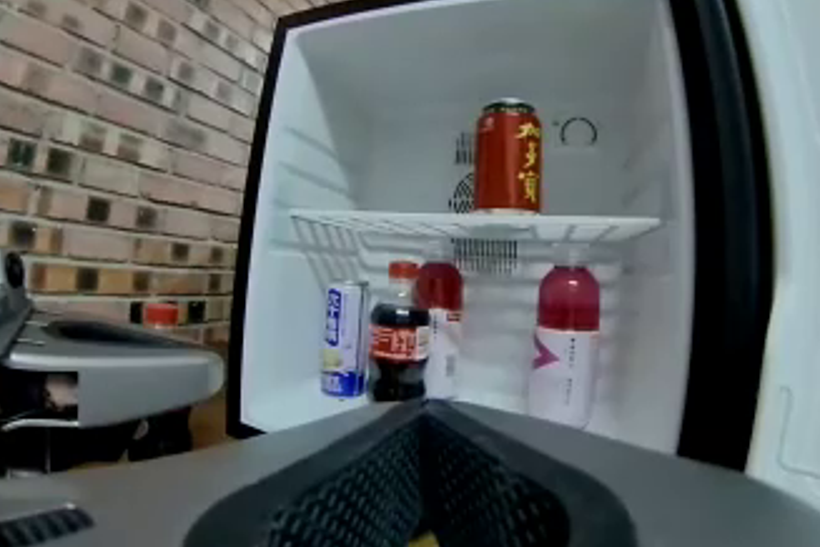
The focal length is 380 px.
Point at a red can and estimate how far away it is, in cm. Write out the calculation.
Position in the image: (510, 129)
Endpoints: (507, 99), (507, 209)
Apparent size = 209 - 99 = 110 px
Physical size ≈ 10.6 cm
Depth = focal length * physical size / apparent size = 380 * 10.6 / 110 = 36.6 cm
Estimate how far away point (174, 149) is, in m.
0.661
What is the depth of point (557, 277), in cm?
36.8
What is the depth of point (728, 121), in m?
0.186
